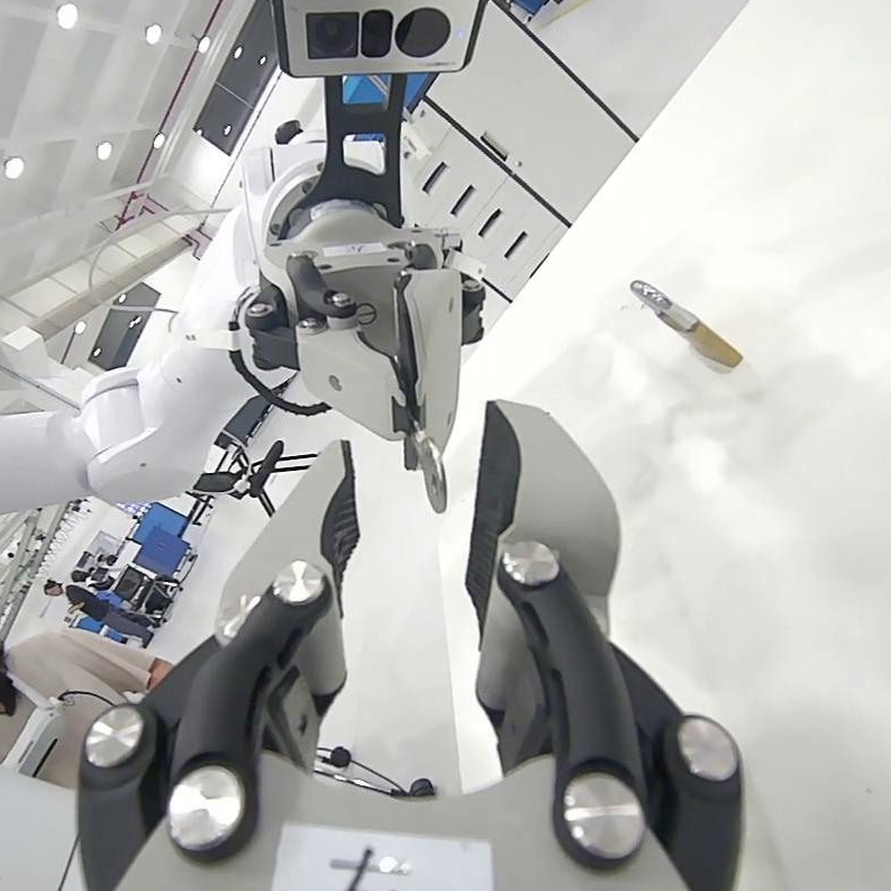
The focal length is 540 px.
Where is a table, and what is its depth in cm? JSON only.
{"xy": [841, 216], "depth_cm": 25.6}
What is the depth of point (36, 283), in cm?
543.6
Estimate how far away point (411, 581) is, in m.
2.179
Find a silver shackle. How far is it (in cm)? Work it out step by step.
Position in the image: (689, 324)
Edge pixels: (633, 282), (735, 368)
Span in the image = sqrt((735 - 633)**2 + (368 - 282)**2) = 133 px
Physical span ~ 6.9 cm
Distance = focal length * physical span / span in the image = 540 * 6.9 / 133 = 28.0 cm
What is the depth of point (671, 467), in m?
0.280
